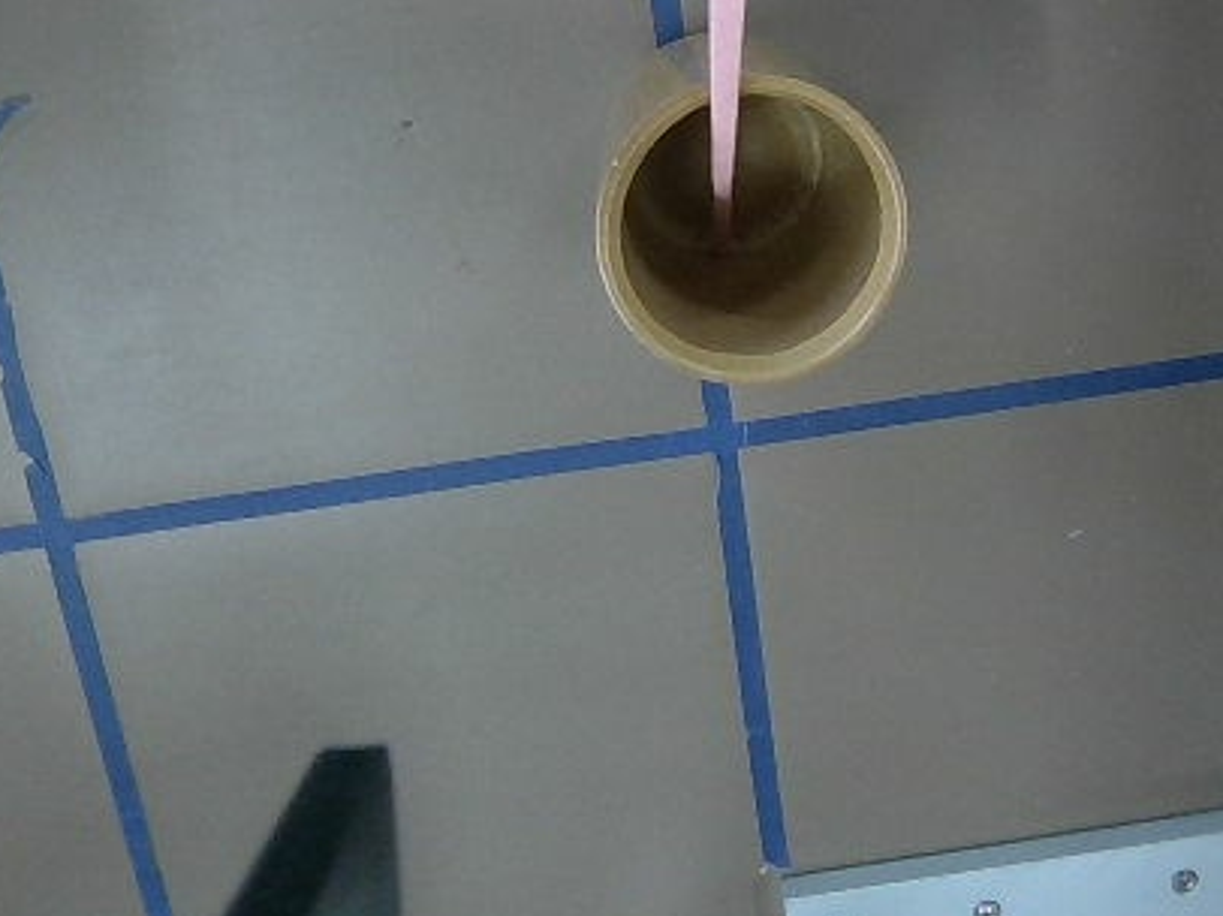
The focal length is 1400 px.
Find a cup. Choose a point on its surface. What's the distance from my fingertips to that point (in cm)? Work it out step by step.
Where the fingertips would meet: at (811, 766), depth ≈ 16.0 cm
Cup: at (778, 299), depth ≈ 42.3 cm
Forward = object depth - fingertip depth = 42.3 - 16.0 = 26.3 cm
Right of the fingertips ≈ 1.0 cm
Down from the fingertips ≈ -4.6 cm
Straight-line distance = √(forward² + right² + down²) = √(26.3² + 1.0² + (-4.6)²) = 26.7 cm
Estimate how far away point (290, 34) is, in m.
0.47
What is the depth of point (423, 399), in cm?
50.3
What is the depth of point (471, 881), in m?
0.56
